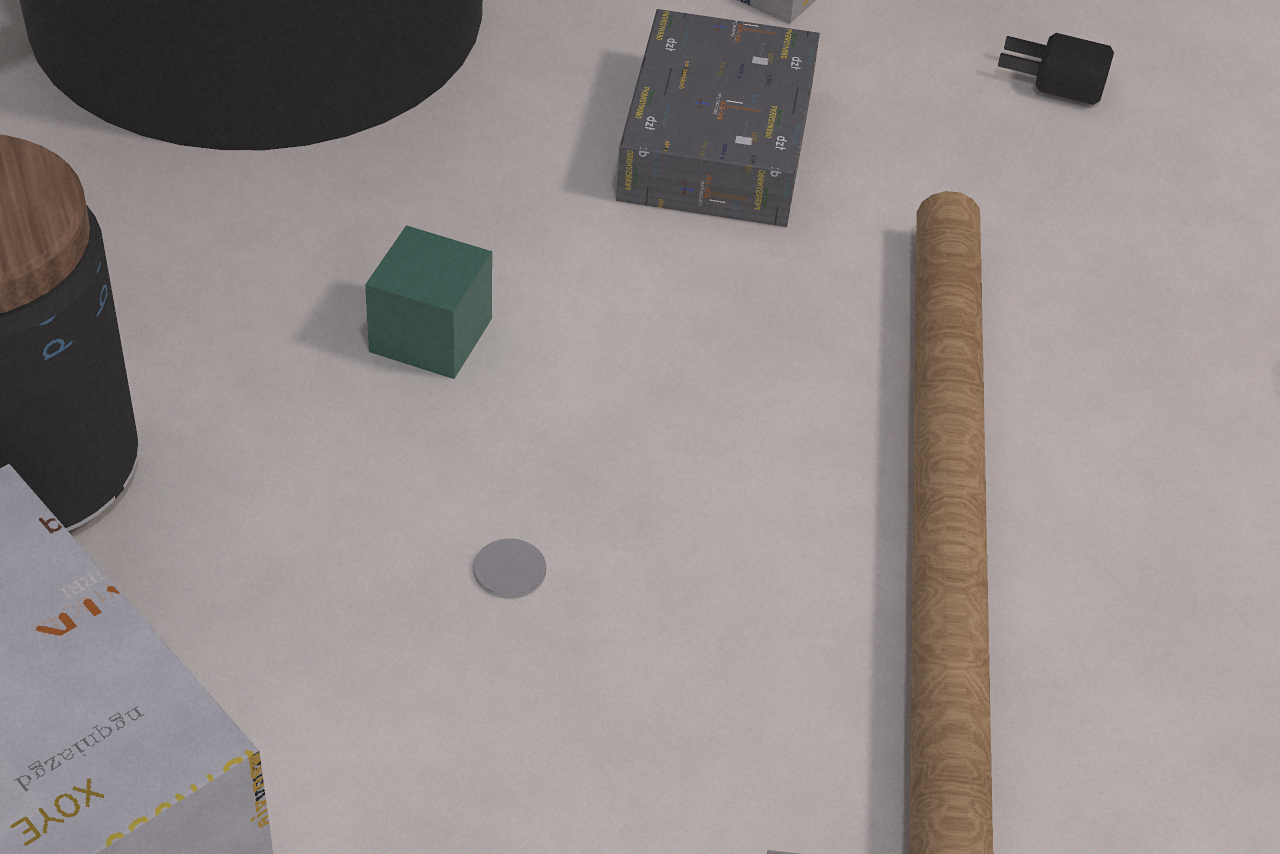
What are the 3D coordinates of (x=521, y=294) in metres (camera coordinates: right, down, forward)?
(-0.045, -0.050, 0.796)

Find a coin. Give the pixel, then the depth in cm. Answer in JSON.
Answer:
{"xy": [509, 568], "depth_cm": 70.4}

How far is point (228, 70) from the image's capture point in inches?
31.98

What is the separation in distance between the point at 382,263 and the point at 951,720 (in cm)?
26.3

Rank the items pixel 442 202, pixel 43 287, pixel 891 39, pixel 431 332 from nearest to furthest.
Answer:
pixel 43 287 < pixel 431 332 < pixel 442 202 < pixel 891 39

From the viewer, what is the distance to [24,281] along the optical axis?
0.622 m

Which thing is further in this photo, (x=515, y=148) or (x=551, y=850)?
(x=515, y=148)

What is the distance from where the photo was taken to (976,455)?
0.722 meters

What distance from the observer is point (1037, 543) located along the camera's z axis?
0.727 metres

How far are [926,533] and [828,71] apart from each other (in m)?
0.275

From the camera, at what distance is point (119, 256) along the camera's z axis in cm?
79.8

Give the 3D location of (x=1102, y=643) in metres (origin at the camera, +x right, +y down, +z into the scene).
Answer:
(0.154, 0.072, 0.699)

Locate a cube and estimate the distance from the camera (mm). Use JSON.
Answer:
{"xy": [429, 301], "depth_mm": 742}

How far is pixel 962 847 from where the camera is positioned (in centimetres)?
61.3

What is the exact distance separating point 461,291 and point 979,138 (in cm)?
25.2

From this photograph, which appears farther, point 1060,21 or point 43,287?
point 1060,21

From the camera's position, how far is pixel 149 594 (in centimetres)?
69.0

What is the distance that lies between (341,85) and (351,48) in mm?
17

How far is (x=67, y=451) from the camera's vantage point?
0.674 m
